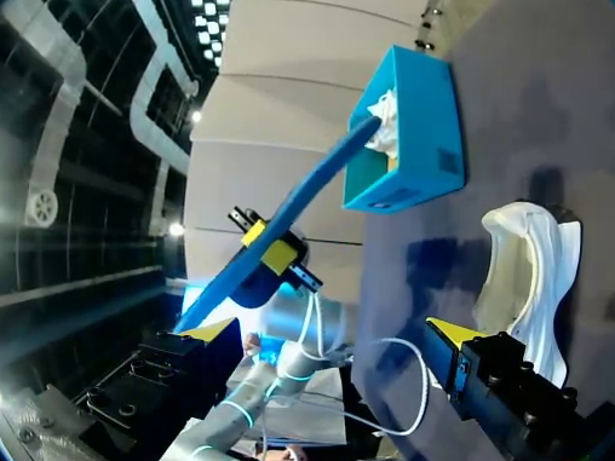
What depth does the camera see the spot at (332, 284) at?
I'd estimate 2.04 m.

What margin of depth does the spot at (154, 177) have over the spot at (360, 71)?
Around 2.88 m, I think.

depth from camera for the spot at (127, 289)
It's 4.28 m away.

